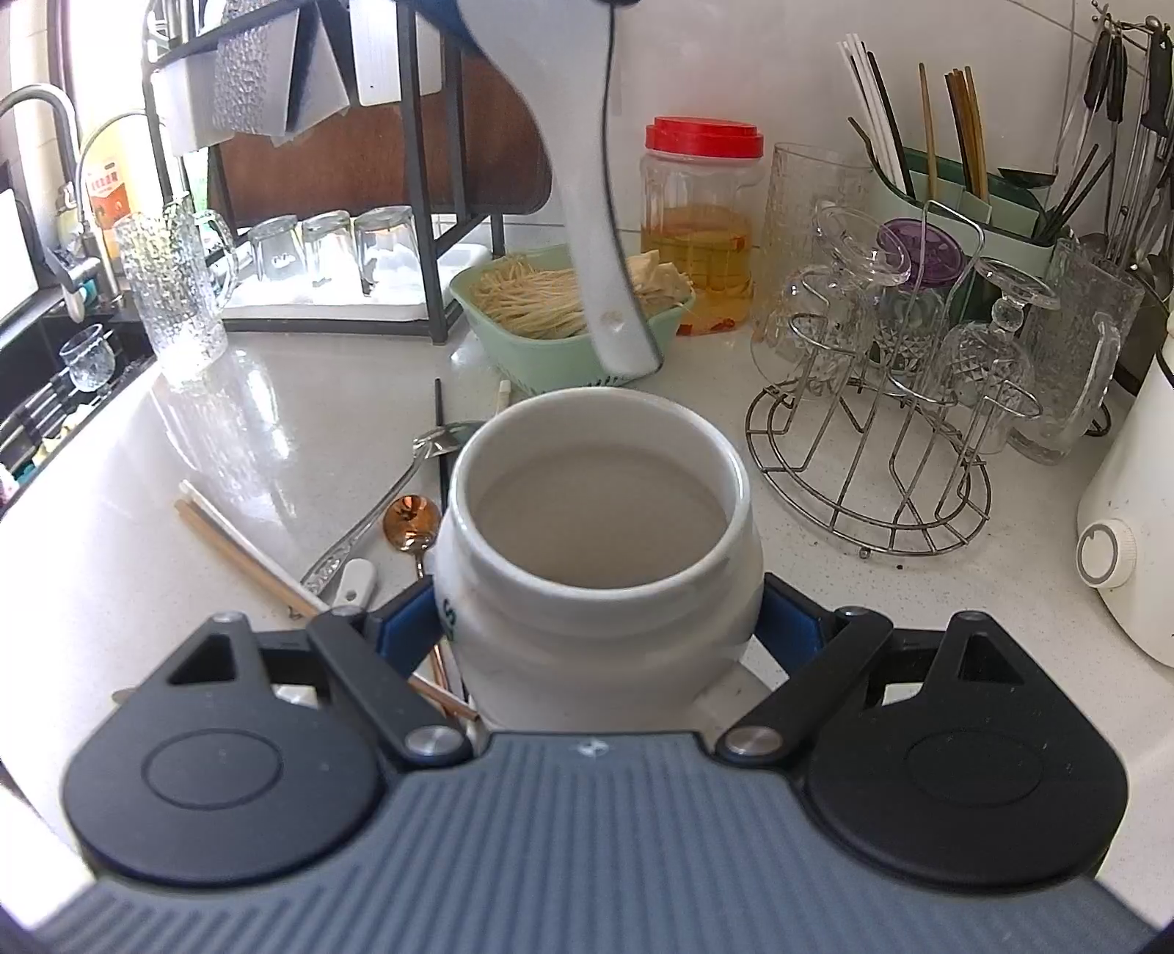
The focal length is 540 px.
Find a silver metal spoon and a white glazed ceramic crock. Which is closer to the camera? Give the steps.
Silver metal spoon: at (382, 507), depth ≈ 27.3 cm
White glazed ceramic crock: at (599, 544), depth ≈ 13.8 cm
Comparison: 13.8 < 27.3
Closer to the camera: white glazed ceramic crock
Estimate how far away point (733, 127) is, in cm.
33.3
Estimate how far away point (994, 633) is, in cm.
7.1
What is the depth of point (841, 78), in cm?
34.0
